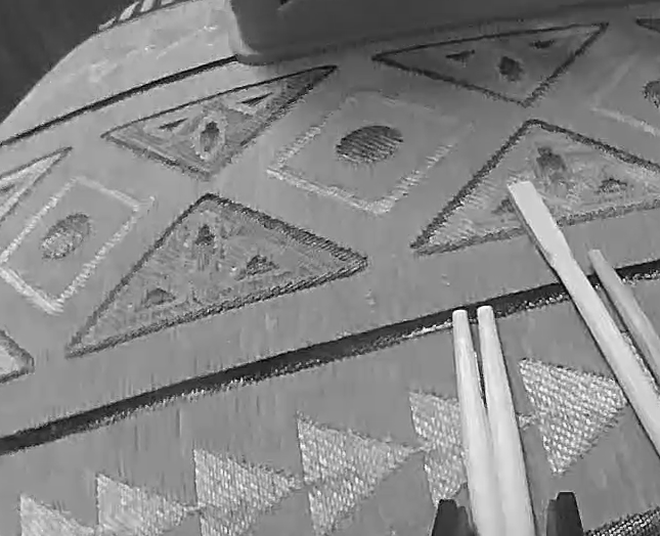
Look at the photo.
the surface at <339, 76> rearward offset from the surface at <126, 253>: 2.8 centimeters
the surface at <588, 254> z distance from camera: 15.4 centimeters
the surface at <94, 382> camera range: 16.3 centimeters
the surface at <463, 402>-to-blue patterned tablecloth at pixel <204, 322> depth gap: 2.8 centimeters
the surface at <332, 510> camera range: 13.0 centimeters
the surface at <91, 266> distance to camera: 18.6 centimeters
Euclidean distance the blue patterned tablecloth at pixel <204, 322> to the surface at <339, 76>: 10.0 centimeters
